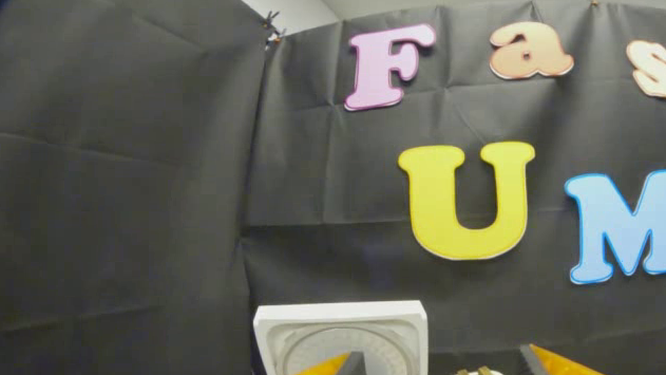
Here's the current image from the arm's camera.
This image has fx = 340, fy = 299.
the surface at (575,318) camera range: 60.5 centimetres
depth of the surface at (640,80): 62.0 centimetres
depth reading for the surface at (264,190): 109.7 centimetres
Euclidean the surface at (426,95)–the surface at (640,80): 65.9 centimetres
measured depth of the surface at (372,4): 264.2 centimetres
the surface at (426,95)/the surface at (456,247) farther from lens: the surface at (426,95)
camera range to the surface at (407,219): 86.9 centimetres
